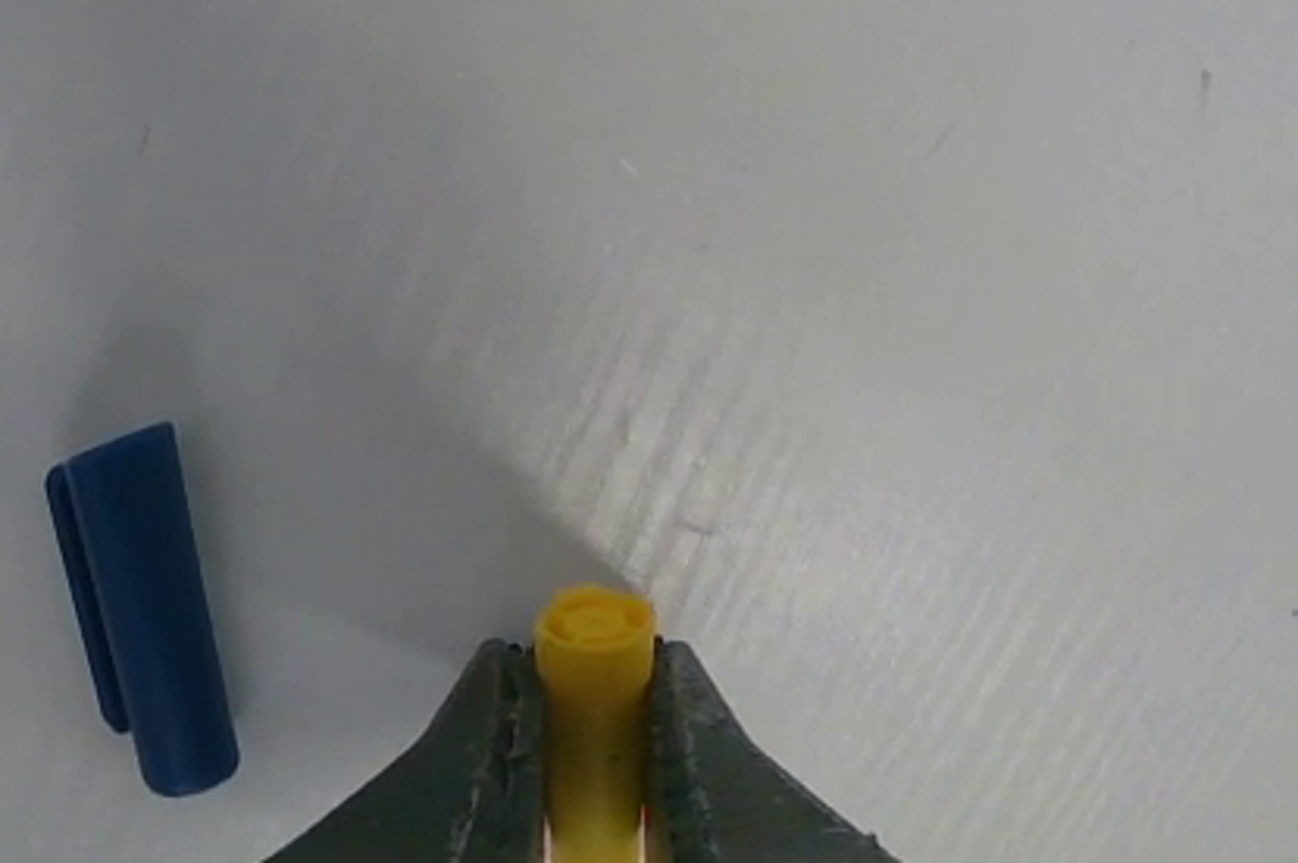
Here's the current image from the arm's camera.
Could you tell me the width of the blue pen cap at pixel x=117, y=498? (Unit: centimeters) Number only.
1.5

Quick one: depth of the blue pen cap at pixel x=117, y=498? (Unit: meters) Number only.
0.126

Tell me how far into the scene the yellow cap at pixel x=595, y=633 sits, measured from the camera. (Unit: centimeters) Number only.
12.5

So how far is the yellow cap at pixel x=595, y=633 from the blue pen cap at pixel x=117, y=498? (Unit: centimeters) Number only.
5.1

